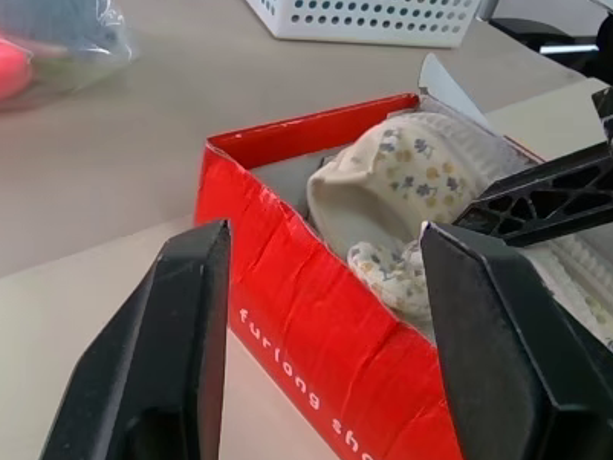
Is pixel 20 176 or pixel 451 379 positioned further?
pixel 20 176

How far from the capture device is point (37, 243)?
10.95 inches

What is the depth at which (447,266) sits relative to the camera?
0.093 metres

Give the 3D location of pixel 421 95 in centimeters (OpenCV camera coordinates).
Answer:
(5.8, -6.9, 30.9)

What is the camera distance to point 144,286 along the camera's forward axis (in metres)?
0.075

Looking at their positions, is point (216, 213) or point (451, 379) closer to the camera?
point (451, 379)

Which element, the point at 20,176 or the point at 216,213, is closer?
the point at 216,213

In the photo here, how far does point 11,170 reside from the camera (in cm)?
31.5

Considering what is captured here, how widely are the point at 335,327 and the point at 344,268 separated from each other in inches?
0.91

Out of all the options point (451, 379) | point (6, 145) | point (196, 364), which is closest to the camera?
point (196, 364)

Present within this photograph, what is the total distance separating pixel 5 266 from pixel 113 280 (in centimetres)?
4.8

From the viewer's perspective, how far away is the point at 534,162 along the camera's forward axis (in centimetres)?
27.7

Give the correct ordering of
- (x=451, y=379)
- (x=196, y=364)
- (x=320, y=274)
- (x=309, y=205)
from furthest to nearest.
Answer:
(x=309, y=205) > (x=320, y=274) > (x=451, y=379) > (x=196, y=364)

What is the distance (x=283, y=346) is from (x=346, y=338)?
1.49 inches

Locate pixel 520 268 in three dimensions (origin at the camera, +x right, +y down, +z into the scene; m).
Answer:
(0.028, 0.005, 0.079)

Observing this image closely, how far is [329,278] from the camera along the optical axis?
0.665 feet

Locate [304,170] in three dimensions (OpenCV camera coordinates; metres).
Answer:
(-0.001, -0.028, 0.285)

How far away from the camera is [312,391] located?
228mm

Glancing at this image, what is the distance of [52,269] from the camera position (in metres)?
0.269

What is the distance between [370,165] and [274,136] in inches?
1.86

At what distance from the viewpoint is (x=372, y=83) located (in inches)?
19.63
